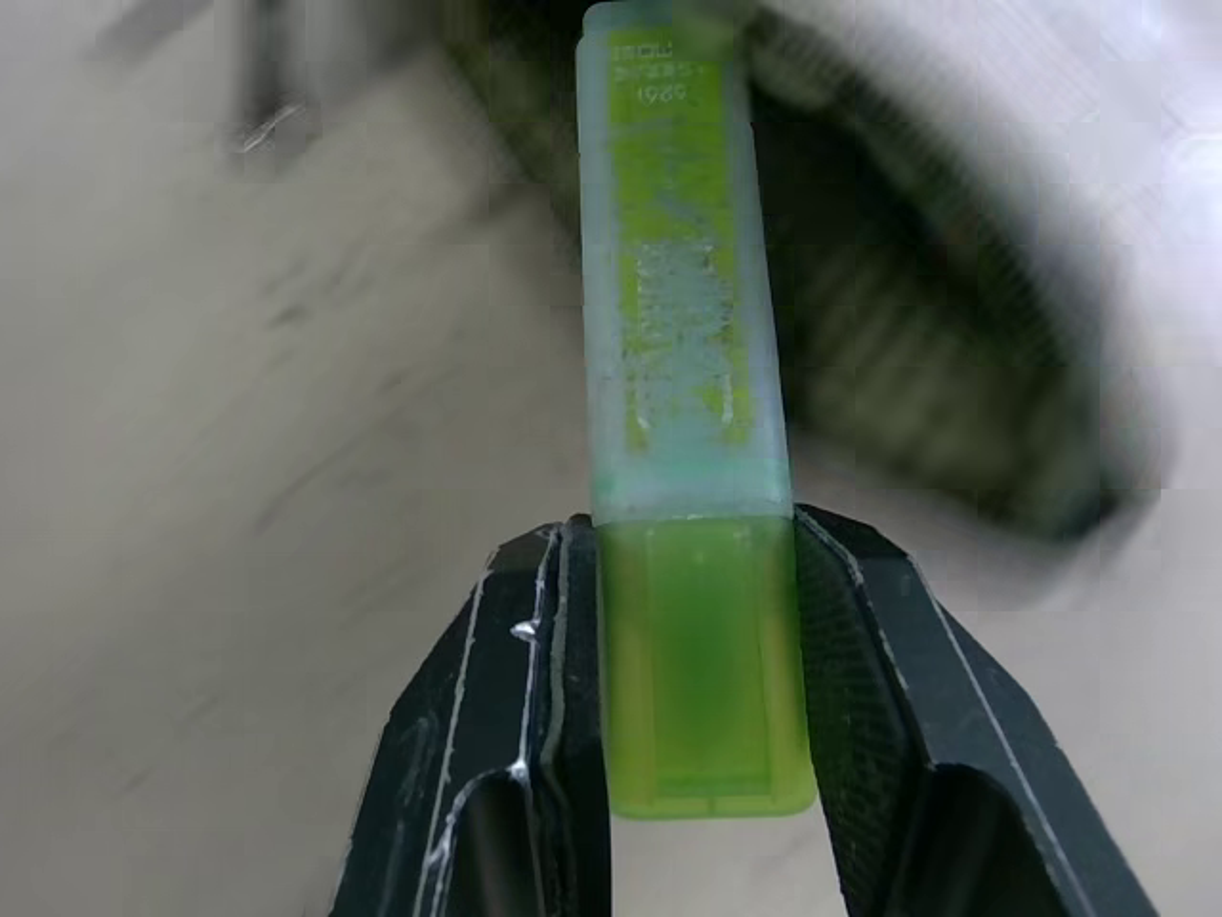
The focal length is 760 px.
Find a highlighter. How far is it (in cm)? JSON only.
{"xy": [684, 342], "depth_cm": 9.5}
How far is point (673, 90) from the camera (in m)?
0.105
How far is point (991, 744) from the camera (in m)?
0.058
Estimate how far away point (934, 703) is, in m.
0.060
